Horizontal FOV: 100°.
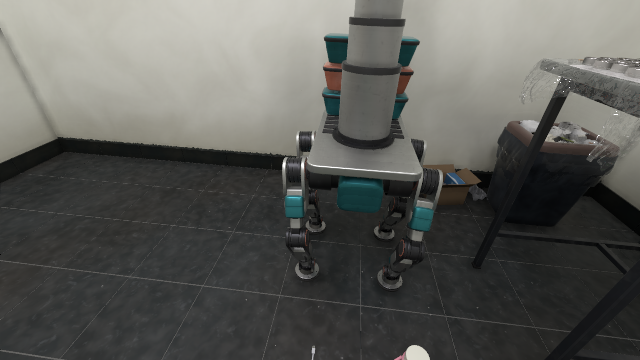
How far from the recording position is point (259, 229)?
1.299 m

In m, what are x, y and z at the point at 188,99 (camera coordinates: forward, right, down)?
(1.596, -0.769, -0.471)

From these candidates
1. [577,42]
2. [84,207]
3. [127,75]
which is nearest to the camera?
[577,42]

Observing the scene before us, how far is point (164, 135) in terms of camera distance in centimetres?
174.5

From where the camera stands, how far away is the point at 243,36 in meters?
1.382

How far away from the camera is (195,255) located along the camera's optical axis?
3.785ft

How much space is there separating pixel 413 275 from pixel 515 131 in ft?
2.747

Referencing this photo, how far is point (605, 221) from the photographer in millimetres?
1424

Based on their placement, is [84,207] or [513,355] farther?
[84,207]

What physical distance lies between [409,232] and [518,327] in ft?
1.735

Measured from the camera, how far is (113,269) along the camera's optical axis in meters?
1.082

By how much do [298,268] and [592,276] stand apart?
120.5 cm

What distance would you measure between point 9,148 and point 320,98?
72.32 inches

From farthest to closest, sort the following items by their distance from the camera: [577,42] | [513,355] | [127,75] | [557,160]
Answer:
[127,75] → [577,42] → [557,160] → [513,355]

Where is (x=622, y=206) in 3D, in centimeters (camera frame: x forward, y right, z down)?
(142.5, 158.0, 13.8)

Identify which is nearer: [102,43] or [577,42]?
[577,42]

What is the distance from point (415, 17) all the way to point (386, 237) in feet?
3.341

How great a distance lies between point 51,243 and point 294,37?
144.3cm

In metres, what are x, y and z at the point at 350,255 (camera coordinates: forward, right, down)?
(1.178, 0.132, 0.326)

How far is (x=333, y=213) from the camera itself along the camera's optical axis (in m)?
1.415

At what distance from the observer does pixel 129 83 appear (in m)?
1.587

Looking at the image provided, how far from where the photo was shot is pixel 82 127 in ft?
5.860
